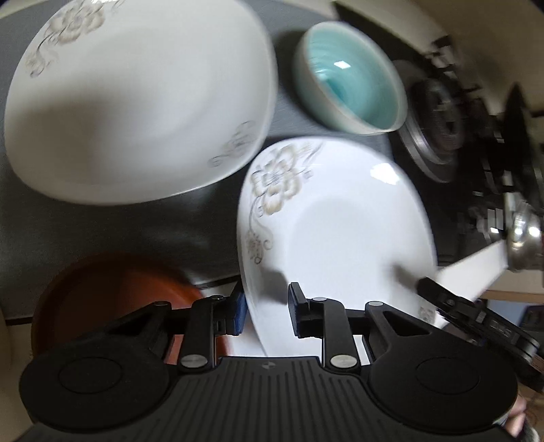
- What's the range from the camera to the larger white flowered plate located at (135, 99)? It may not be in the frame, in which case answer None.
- ~132 millimetres
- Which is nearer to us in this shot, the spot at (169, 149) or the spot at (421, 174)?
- The spot at (169, 149)
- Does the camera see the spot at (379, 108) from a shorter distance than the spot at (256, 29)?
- No
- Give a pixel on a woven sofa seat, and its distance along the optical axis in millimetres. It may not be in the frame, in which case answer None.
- None
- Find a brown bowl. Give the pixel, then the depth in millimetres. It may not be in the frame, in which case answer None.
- (112, 292), 129 millimetres
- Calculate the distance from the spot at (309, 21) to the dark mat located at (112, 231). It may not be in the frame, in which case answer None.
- ~276 millimetres
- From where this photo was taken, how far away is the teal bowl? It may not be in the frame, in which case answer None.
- ~222 millimetres
